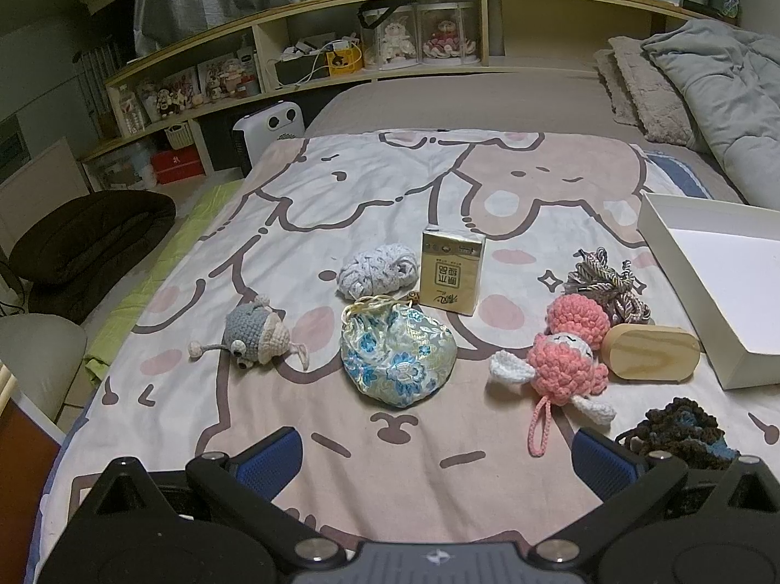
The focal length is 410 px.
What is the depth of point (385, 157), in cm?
62.9
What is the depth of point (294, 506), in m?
0.255
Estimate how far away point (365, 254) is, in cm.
39.1
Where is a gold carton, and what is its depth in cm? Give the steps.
Position in the image: (452, 270)
Endpoints: (420, 267), (480, 276)
Span in pixels = sqrt((480 - 420)^2 + (276 - 267)^2) = 61 px
Physical span: about 5.5 cm
Distance = focal length * physical span / span in pixels = 410 * 5.5 / 61 = 37.0 cm
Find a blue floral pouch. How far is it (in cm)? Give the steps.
Position in the image: (397, 363)
Endpoints: (340, 352), (456, 350)
Span in pixels = sqrt((456 - 340)^2 + (352 - 350)^2) = 116 px
Physical span: about 9.4 cm
Distance = focal length * physical span / span in pixels = 410 * 9.4 / 116 = 33.2 cm
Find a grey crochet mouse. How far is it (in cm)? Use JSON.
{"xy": [258, 331], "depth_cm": 31.7}
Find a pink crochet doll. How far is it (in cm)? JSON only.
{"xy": [567, 361], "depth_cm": 28.6}
